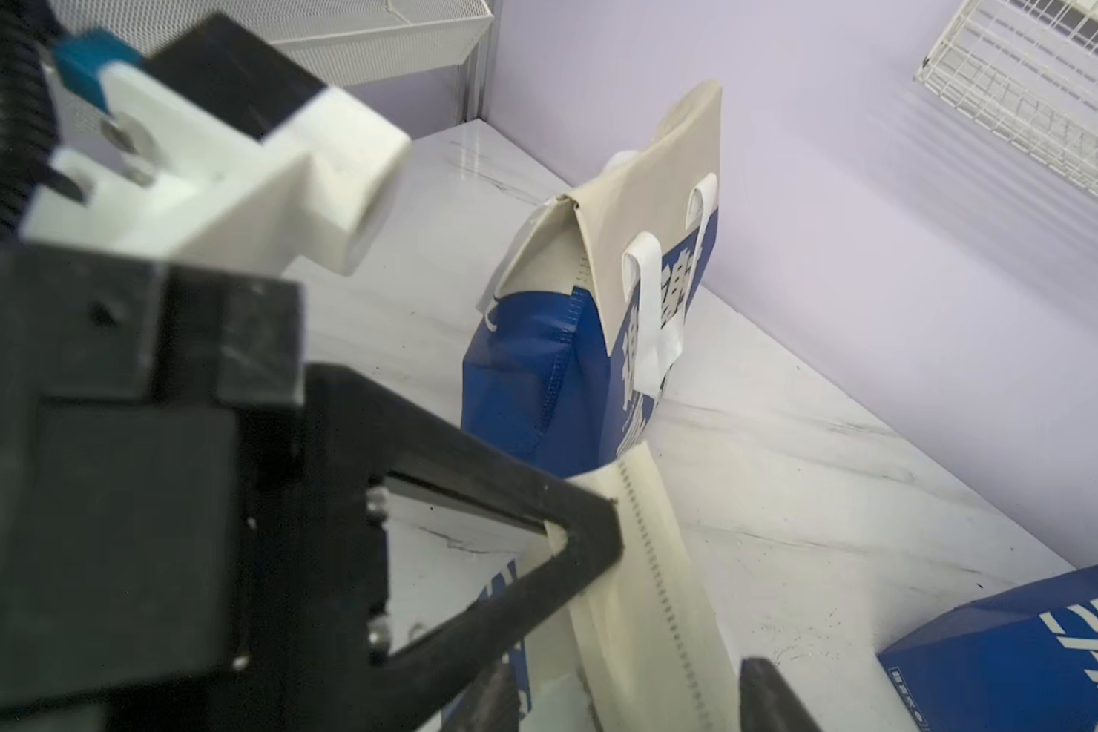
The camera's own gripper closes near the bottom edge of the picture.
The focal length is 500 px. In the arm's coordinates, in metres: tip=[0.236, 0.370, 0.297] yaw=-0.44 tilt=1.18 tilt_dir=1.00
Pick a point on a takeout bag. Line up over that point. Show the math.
Takeout bag: at (653, 585)
Going straight down, the gripper lands at: (569, 731)
Offset right in the picture ≈ 0.012 m
Offset up in the picture ≈ 0.026 m
Picture right, in the arm's axes = (cos(yaw), sin(yaw)) = (cos(-0.44), sin(-0.44)) = (0.905, -0.426)
Picture up, in the arm's axes = (-sin(yaw), cos(yaw)) = (0.426, 0.905)
Move = offset right × picture right + offset up × picture up = 0.012 × (0.905, -0.426) + 0.026 × (0.426, 0.905) = (0.022, 0.018) m
New position = tip + move = (0.236, 0.370) + (0.022, 0.018) = (0.258, 0.388) m
Length of the move = √(0.022² + 0.018²) = 0.028 m
Lined up before the move (within 0.02 m)? 0.028 ≥ 0.02, so no
